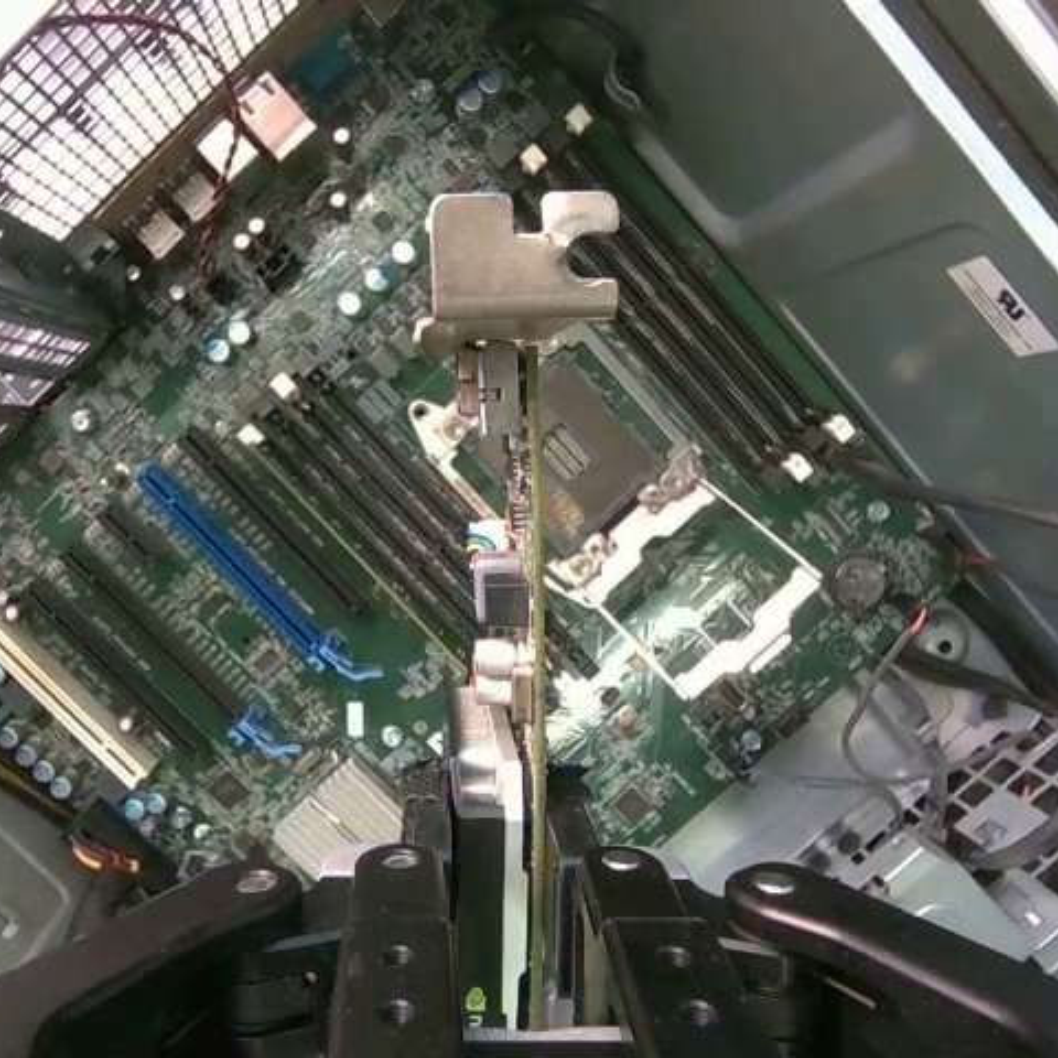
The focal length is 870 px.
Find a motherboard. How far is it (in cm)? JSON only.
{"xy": [179, 397], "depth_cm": 31.6}
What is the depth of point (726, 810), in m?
0.354
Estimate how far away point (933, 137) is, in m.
0.191
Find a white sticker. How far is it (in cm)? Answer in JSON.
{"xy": [999, 303], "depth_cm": 21.5}
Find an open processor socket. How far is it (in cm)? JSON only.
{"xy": [629, 510], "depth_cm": 32.3}
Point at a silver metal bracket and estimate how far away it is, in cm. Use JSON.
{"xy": [505, 265], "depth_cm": 12.8}
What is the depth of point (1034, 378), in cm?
22.5
